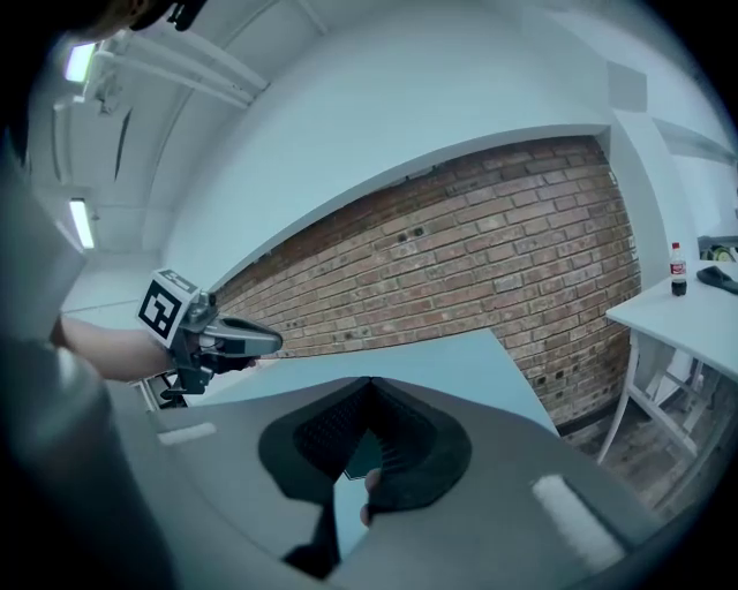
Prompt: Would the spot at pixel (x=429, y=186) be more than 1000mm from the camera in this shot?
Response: no

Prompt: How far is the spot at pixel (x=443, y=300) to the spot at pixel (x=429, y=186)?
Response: 44.8cm

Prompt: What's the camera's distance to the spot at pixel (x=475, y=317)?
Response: 60.0cm

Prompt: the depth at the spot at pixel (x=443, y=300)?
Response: 63.9cm

